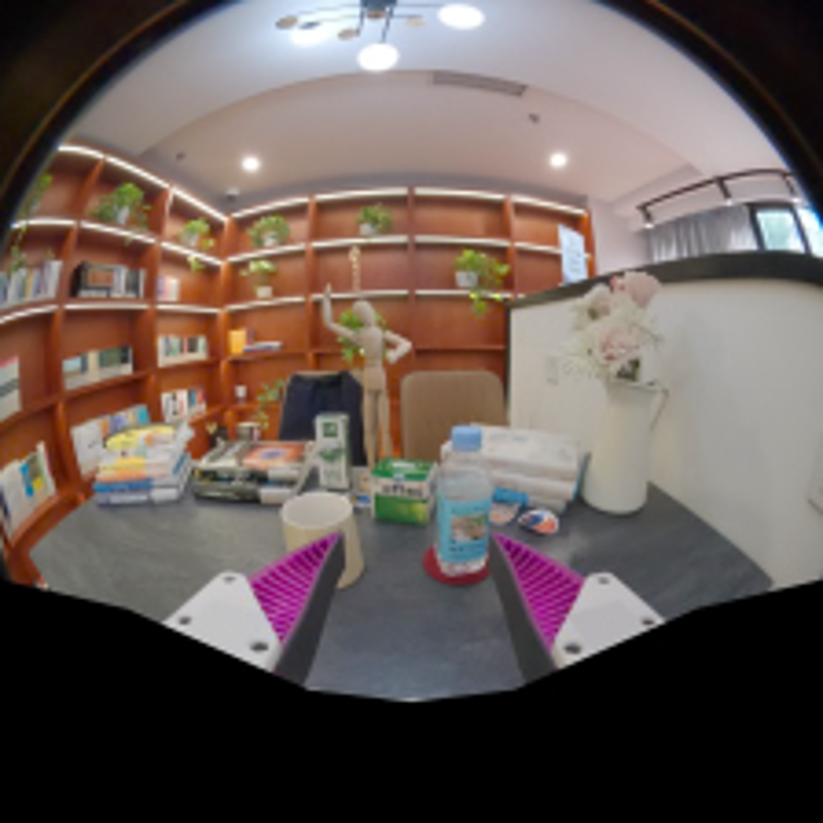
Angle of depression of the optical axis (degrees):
14°
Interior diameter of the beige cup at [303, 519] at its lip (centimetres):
7.3 centimetres
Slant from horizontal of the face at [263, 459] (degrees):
2°
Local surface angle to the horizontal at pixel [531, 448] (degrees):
3°
